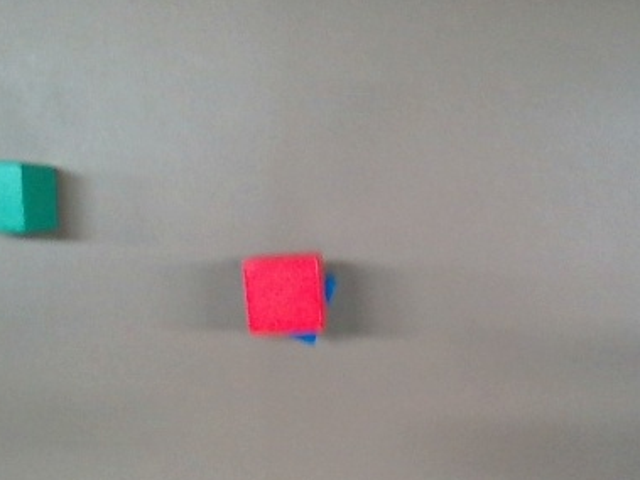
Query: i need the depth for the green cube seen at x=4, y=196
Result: 46.1 cm
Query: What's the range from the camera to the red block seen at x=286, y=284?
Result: 44.3 cm
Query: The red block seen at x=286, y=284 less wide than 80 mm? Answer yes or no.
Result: Yes
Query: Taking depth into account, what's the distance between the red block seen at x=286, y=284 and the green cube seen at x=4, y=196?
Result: 21.4 cm
